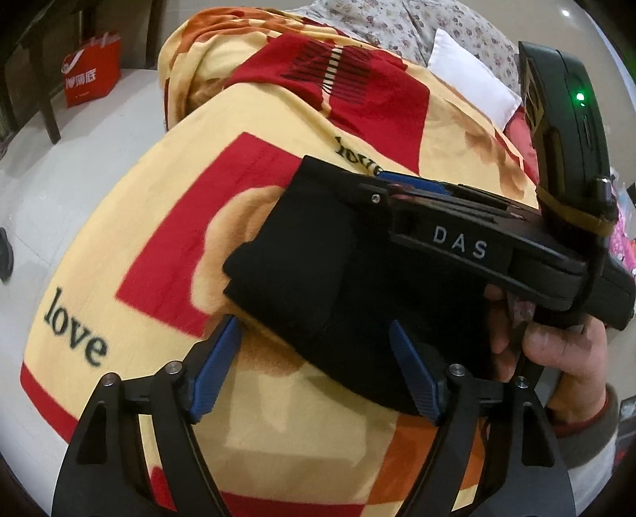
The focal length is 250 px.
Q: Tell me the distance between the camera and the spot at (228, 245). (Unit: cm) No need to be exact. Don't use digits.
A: fourteen centimetres
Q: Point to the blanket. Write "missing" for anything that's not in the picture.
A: (119, 223)
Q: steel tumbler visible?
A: no
